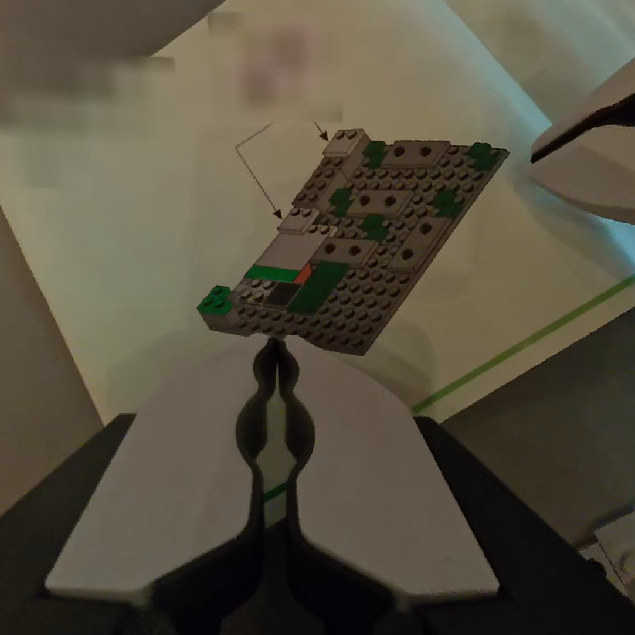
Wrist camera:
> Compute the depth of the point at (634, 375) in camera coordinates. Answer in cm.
16.5 cm
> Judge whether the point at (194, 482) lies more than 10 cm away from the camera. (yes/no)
no
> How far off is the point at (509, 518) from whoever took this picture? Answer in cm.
7.3 cm
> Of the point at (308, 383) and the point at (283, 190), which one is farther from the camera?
the point at (283, 190)
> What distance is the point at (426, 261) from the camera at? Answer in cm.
16.2 cm
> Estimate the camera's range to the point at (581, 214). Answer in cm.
16.2 cm
